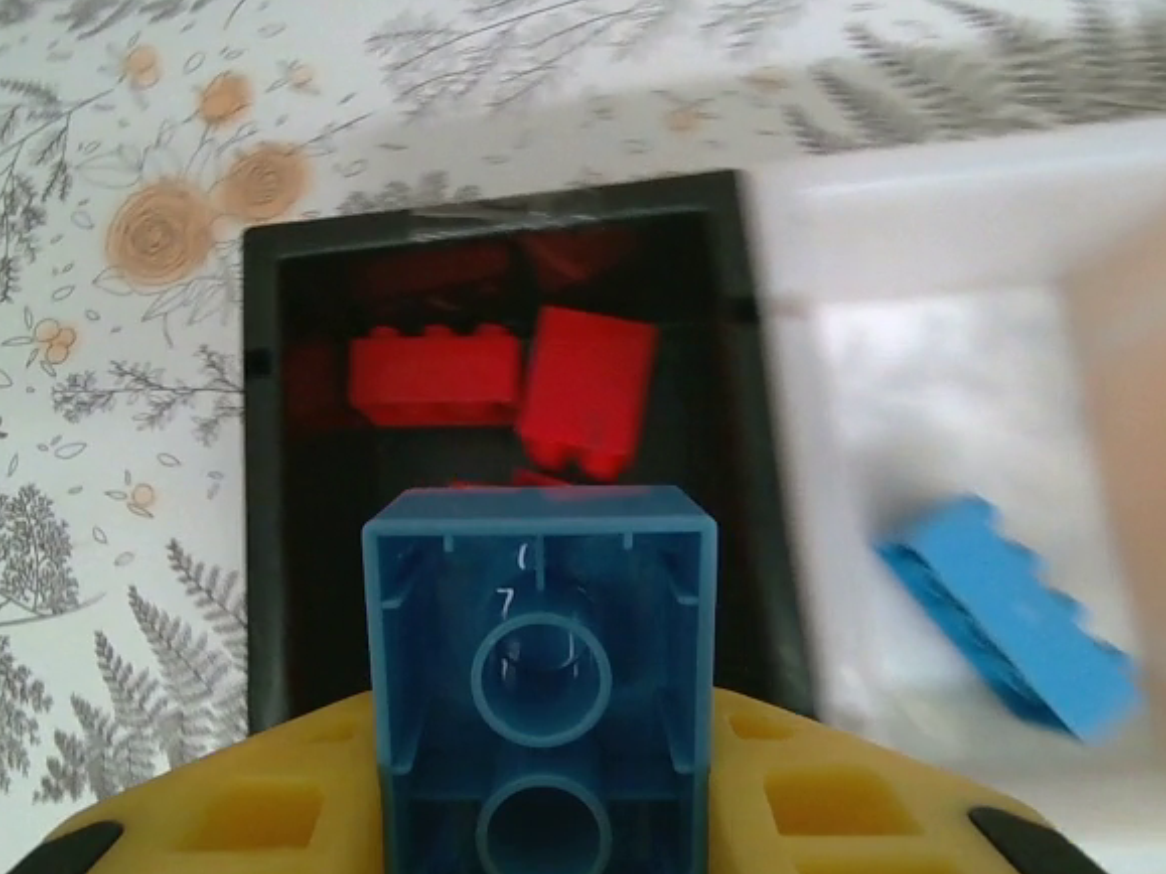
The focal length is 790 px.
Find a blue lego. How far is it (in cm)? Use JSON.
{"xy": [542, 617], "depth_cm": 7.4}
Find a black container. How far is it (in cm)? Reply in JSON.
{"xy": [323, 476], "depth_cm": 20.1}
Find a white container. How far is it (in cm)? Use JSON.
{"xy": [913, 268], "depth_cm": 22.3}
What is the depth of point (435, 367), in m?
0.22
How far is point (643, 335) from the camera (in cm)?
21.9
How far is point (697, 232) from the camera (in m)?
0.18
